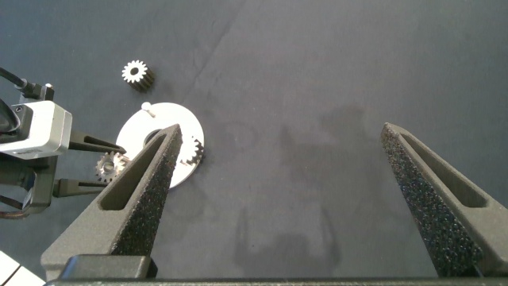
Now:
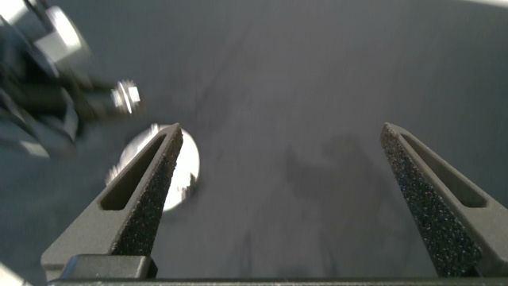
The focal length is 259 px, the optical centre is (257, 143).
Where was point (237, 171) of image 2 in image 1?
[240, 144]
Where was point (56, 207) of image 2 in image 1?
hidden
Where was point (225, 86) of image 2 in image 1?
[226, 50]
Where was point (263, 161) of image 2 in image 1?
[269, 134]
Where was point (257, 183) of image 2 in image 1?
[262, 159]
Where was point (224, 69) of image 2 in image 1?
[225, 30]
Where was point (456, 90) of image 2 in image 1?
[489, 56]
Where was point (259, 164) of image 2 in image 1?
[264, 138]
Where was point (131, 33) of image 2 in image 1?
out of view
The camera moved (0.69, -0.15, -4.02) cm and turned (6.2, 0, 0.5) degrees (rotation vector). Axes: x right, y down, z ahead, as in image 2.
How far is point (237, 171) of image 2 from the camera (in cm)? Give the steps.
In image 1: (240, 144)
Lens distortion: small
Corrected for the turn = (240, 144) rotated by (-6.2, 0, -0.5) degrees = (240, 172)
Shift in x = 240 - 237 = 3 px, too small to triangulate
Depth: about 42.3 cm
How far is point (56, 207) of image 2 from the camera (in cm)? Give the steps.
In image 1: hidden, so can't triangulate
Depth: about 43.4 cm
